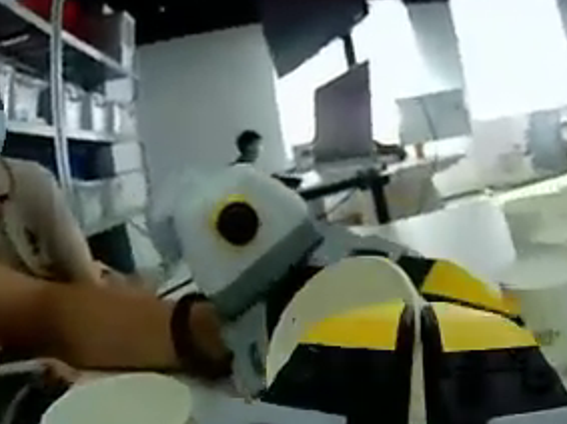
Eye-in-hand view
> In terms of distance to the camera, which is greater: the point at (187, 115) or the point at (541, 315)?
The point at (187, 115), it's more distant.
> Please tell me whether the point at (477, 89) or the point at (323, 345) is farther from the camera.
That's the point at (477, 89).
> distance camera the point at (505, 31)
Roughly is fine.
Looks like 452cm.
